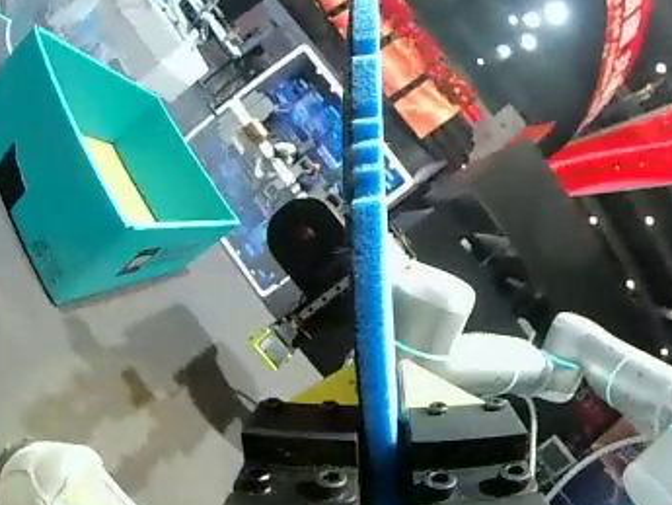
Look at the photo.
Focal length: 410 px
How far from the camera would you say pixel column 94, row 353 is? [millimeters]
approximately 388 mm

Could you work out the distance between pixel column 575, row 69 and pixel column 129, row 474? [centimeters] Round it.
approximately 555 cm

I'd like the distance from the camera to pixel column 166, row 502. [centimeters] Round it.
approximately 33 cm

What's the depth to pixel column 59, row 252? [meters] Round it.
approximately 0.36 m

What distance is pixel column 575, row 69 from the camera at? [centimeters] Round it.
approximately 415 cm

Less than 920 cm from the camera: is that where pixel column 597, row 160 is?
yes

